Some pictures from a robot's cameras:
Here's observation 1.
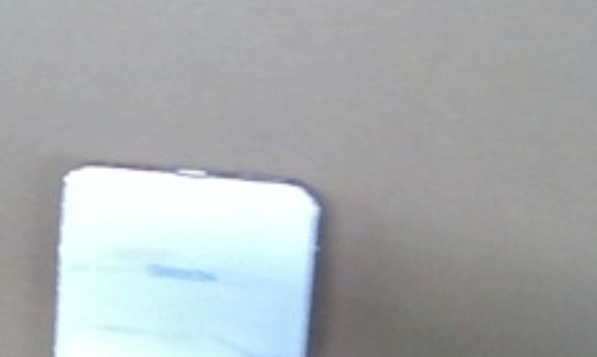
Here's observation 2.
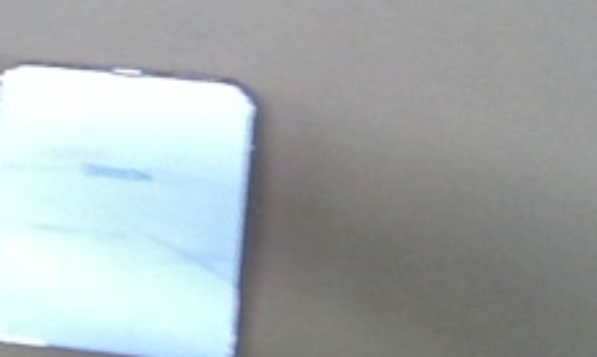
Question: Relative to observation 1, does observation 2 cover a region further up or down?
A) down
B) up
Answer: A)

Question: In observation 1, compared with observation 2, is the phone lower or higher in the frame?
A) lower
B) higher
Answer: A)

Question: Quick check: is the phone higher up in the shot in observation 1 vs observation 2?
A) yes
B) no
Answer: B)

